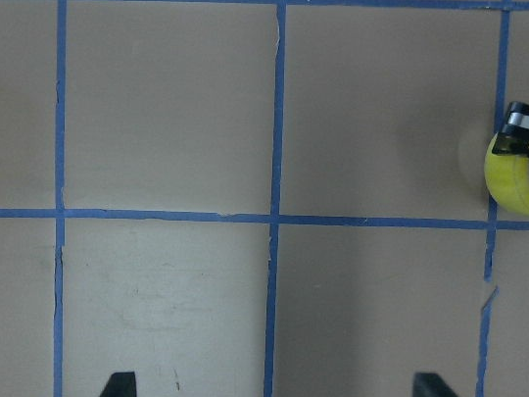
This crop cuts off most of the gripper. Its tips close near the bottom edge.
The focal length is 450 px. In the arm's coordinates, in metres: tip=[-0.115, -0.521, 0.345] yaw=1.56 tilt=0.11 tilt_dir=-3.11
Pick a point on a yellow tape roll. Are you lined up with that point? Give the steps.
Yellow tape roll: at (512, 189)
Where the gripper would land: (251, 268)
Error right in the image ≈ 0.266 m
Error up in the image ≈ 0.081 m
Image right, in the arm's axes = (cos(yaw), sin(yaw)) = (cos(1.56), sin(1.56)) = (0.011, 1.000)
Image up, in the arm's axes = (-sin(yaw), cos(yaw)) = (-1.000, 0.011)
Move = error right × image right + error up × image up = 0.266 × (0.011, 1.000) + 0.081 × (-1.000, 0.011) = (-0.078, 0.267) m
Target = tip + move = (-0.115, -0.521) + (-0.078, 0.267) = (-0.193, -0.254) m
Length of the move = √((-0.078)² + 0.267²) = 0.278 m
Lined up (within 0.02 m)? 0.278 ≥ 0.02, so no
